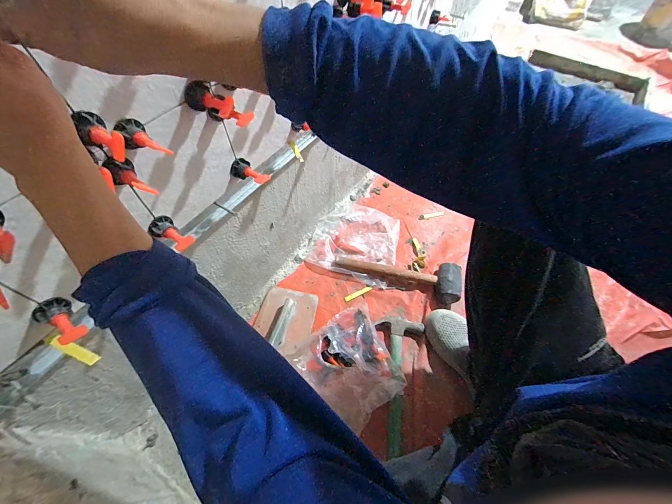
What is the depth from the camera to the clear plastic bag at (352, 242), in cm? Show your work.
Edges: (311, 237), (396, 259)
Physical span parallel to the image plane ≈ 25.9 cm
Span in the image = √((396 - 311)² + (259 - 237)²) = 88 px
Focal length ≈ 300 px
Distance = focal length × physical span / span in the image = 300 × 25.9 / 88 = 88.3 cm
